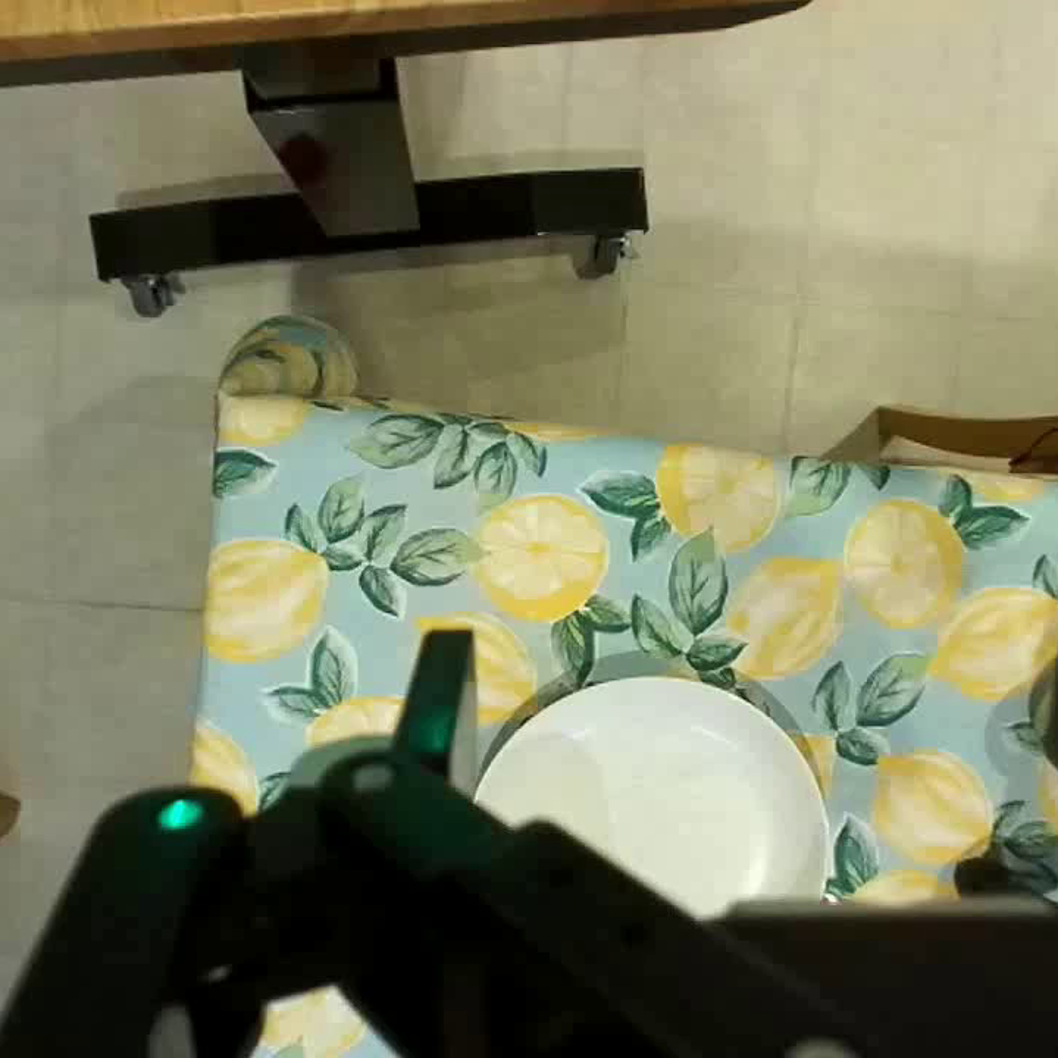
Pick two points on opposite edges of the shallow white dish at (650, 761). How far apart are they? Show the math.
Physical span ~ 19.4 cm
Edge pixels: (534, 717), (826, 860)
Span in the image = sqrt((826 - 534)**2 + (860 - 717)**2) = 325 px
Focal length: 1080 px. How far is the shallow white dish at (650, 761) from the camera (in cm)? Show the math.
Depth = focal length * physical span / span in the image = 1080 * 19.4 / 325 = 64.5 cm
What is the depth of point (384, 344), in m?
1.367
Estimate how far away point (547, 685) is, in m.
0.642
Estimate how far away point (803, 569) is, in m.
0.649
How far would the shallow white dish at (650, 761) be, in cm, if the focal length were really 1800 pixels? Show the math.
Depth = focal length * physical span / span in the image = 1800 * 19.4 / 325 = 107.4 cm
